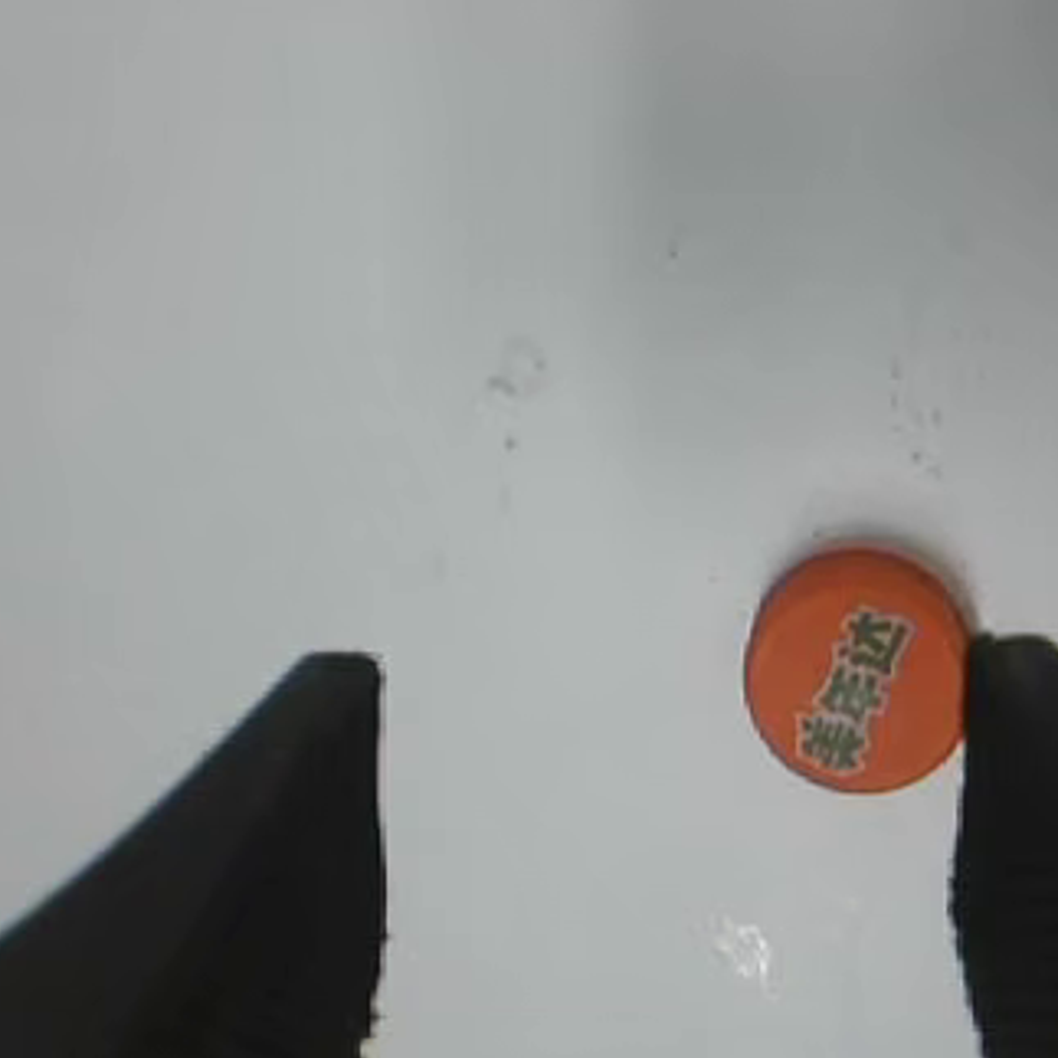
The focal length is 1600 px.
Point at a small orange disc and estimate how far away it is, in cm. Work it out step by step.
Position in the image: (859, 666)
Opposite edges: (844, 790), (867, 542)
Size in pixels = sqrt((867 - 844)^2 + (790 - 542)^2) = 249 px
Physical size ≈ 3.3 cm
Depth = focal length * physical size / size in pixels = 1600 * 3.3 / 249 = 21.2 cm
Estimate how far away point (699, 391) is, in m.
0.21
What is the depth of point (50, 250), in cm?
22.3
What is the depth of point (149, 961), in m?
0.08
